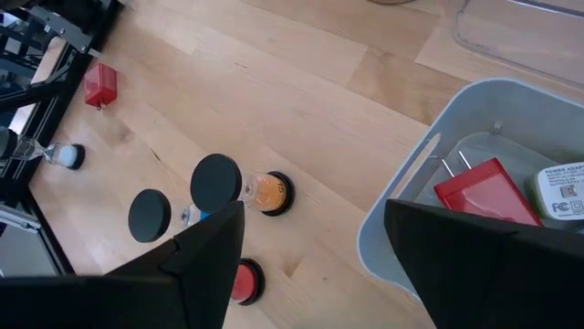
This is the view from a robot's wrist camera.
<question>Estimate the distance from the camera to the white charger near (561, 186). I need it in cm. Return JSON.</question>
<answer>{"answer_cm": 17.4}</answer>
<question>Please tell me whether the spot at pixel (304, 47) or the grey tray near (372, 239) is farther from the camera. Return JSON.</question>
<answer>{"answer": "spot at pixel (304, 47)"}</answer>
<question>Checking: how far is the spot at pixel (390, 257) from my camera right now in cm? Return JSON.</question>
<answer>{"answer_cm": 22.0}</answer>
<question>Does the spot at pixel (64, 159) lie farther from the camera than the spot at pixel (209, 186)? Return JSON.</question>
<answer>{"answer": true}</answer>
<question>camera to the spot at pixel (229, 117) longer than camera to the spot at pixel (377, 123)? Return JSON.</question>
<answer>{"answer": true}</answer>
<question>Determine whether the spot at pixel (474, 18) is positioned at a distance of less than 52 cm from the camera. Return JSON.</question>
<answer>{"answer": true}</answer>
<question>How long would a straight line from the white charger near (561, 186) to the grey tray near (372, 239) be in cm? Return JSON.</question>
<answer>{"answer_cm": 11.5}</answer>
